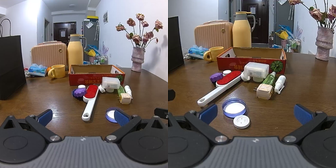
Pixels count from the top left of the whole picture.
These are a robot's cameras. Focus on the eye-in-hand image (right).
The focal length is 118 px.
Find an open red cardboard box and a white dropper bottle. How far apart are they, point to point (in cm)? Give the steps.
Open red cardboard box: pixel (227, 63), depth: about 54.1 cm
White dropper bottle: pixel (280, 83), depth: about 40.7 cm
Difference across the image: about 23.7 cm
Depth difference = 54.1 - 40.7 = 13.4 cm
Distance = sqrt(difference across the image^2 + depth difference^2) = sqrt(23.7^2 + 13.4^2) = 27.2 cm
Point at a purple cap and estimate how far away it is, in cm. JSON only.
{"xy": [215, 77], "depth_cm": 41.4}
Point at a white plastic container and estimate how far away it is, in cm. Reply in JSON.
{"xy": [256, 70], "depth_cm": 42.5}
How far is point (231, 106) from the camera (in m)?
0.330
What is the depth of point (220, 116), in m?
0.294
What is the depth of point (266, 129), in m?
0.259
